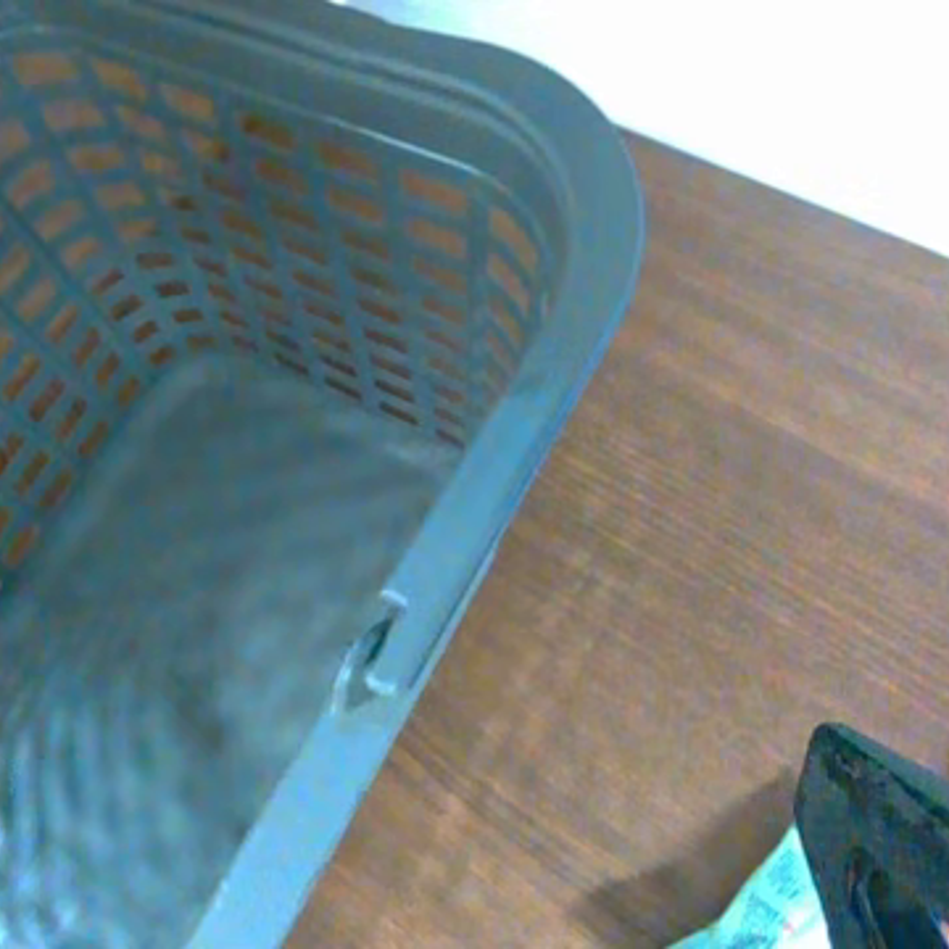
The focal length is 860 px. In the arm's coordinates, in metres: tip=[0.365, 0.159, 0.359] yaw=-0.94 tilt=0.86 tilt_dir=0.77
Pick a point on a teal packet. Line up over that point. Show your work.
Teal packet: at (739, 908)
Going straight down, the gripper lands at: (503, 823)
Gap right in the image ≈ 0.108 m
Gap up in the image ≈ -0.037 m
Image right, in the arm's axes = (cos(yaw), sin(yaw)) = (cos(-0.94), sin(-0.94)) = (0.590, -0.808)
Image up, in the arm's axes = (-sin(yaw), cos(yaw)) = (0.808, 0.590)
Move = gap right × image right + gap up × image up = 0.108 × (0.590, -0.808) + (-0.037) × (0.808, 0.590) = (0.034, -0.109) m
Goal = tip + move = (0.365, 0.159) + (0.034, -0.109) = (0.399, 0.050) m
Length of the move = √(0.034² + (-0.109)²) = 0.114 m
Already lined up (within 0.02 m)? 0.114 ≥ 0.02, so no
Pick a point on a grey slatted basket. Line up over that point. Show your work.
Grey slatted basket: at (541, 344)
Going straight down, the gripper lands at: (503, 823)
Gap right in the image ≈ 0.025 m
Gap up in the image ≈ 0.107 m
Image right, in the arm's axes = (cos(yaw), sin(yaw)) = (cos(-0.94), sin(-0.94)) = (0.590, -0.808)
Image up, in the arm's axes = (-sin(yaw), cos(yaw)) = (0.808, 0.590)
Move = gap right × image right + gap up × image up = 0.025 × (0.590, -0.808) + 0.107 × (0.808, 0.590) = (0.101, 0.043) m
Goal = tip + move = (0.365, 0.159) + (0.101, 0.043) = (0.466, 0.202) m
Length of the move = √(0.101² + 0.043²) = 0.110 m
Already lined up (within 0.02 m)? 0.110 ≥ 0.02, so no
